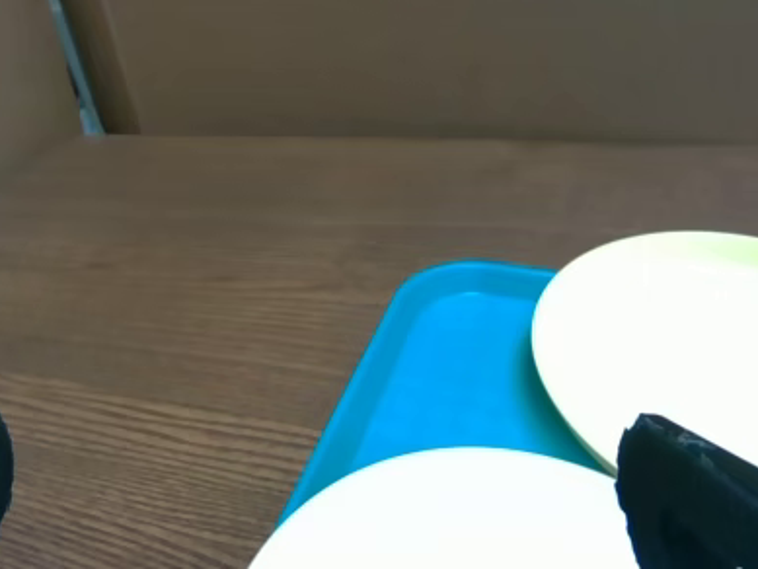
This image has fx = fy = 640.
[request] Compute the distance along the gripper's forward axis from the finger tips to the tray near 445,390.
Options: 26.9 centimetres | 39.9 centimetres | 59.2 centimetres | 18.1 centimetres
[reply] 18.1 centimetres
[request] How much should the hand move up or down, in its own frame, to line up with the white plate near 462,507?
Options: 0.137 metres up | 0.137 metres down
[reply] 0.137 metres down
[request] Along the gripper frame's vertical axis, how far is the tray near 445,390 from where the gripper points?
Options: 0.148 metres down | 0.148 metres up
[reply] 0.148 metres down
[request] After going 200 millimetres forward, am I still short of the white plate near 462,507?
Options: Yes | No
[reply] No
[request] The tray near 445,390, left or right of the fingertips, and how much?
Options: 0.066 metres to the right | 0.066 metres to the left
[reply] 0.066 metres to the right
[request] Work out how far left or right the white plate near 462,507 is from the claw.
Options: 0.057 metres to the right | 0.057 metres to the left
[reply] 0.057 metres to the right
